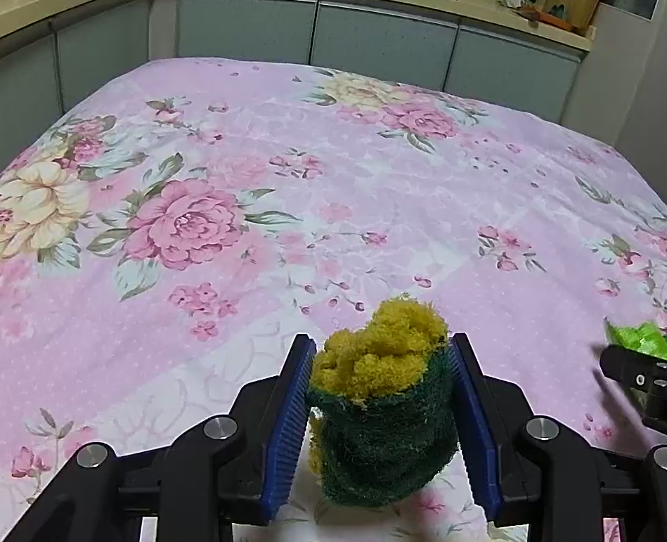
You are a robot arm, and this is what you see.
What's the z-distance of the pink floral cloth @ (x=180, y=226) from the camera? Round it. 25 cm
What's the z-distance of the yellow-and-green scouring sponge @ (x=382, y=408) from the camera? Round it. 9 cm
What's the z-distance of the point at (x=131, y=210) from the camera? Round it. 26 cm
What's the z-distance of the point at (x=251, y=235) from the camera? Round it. 26 cm
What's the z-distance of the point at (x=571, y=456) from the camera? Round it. 6 cm
